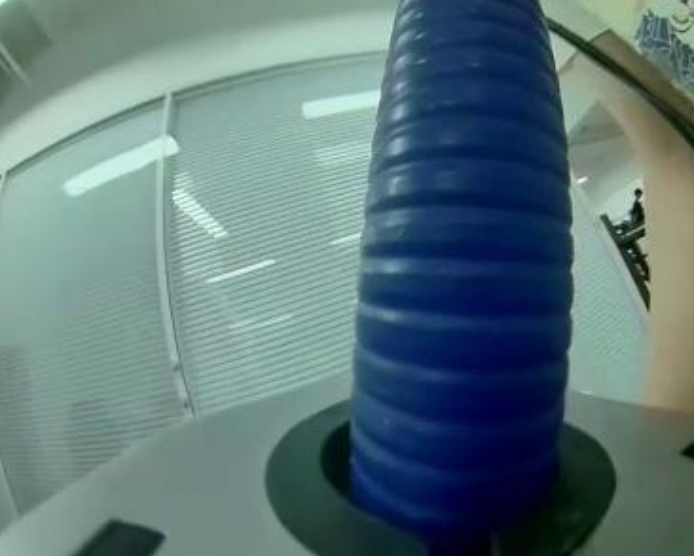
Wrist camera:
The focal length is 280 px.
Q: Is pixel (260, 133) more distant from the camera than 0.49 m?
A: Yes
Q: Looking at this photo, what's the depth of pixel (325, 4)?
A: 1.365 m
Q: Can you see whether pixel (327, 215) or pixel (275, 48) is farther from the camera?
A: Pixel (275, 48)
Q: Compare the depth of pixel (588, 329) and pixel (351, 105). Which is farther?
A: Pixel (351, 105)
Q: depth of pixel (334, 352)
A: 0.957 m
Q: Roughly how far is pixel (351, 105) from pixel (334, 352) in the actual scene?
A: 1.051 m
Q: how far is it pixel (325, 4) to pixel (327, 215)
A: 1.523 m
